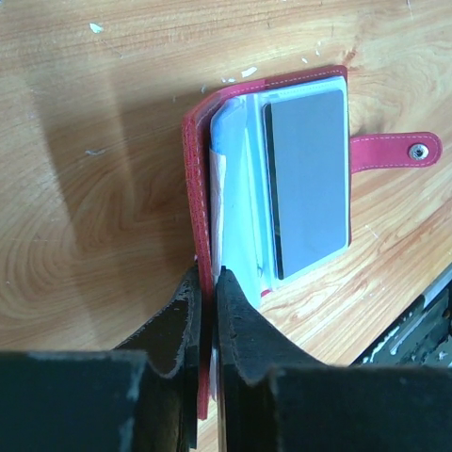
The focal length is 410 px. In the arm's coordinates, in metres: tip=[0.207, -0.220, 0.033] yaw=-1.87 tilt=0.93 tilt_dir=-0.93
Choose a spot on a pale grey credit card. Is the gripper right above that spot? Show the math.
Pale grey credit card: pixel (305, 129)
Where the gripper would land: (170, 261)
Gap right in the picture ≈ 0.055 m
Gap up in the picture ≈ 0.055 m
Picture right, in the arm's axes = (cos(yaw), sin(yaw)) = (cos(-1.87), sin(-1.87)) = (-0.295, -0.956)
Picture up, in the arm's axes = (-sin(yaw), cos(yaw)) = (0.956, -0.295)
Move = gap right × picture right + gap up × picture up = 0.055 × (-0.295, -0.956) + 0.055 × (0.956, -0.295) = (0.036, -0.069) m
Target = tip + move = (0.207, -0.220) + (0.036, -0.069) = (0.243, -0.289) m
Distance to move = √(0.036² + (-0.069)²) = 0.078 m
Lined up (within 0.02 m)? 0.078 ≥ 0.02, so no
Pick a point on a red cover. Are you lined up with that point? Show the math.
Red cover: pixel (380, 151)
Where the gripper would land: (170, 261)
Gap right in the picture ≈ 0.132 m
Gap up in the picture ≈ 0.047 m
Picture right, in the arm's axes = (cos(yaw), sin(yaw)) = (cos(-1.87), sin(-1.87)) = (-0.295, -0.956)
Picture up, in the arm's axes = (-sin(yaw), cos(yaw)) = (0.956, -0.295)
Move = gap right × picture right + gap up × picture up = 0.132 × (-0.295, -0.956) + 0.047 × (0.956, -0.295) = (0.006, -0.140) m
Target = tip + move = (0.207, -0.220) + (0.006, -0.140) = (0.213, -0.360) m
Distance to move = √(0.006² + (-0.140)²) = 0.140 m
Lined up (within 0.02 m)? 0.140 ≥ 0.02, so no
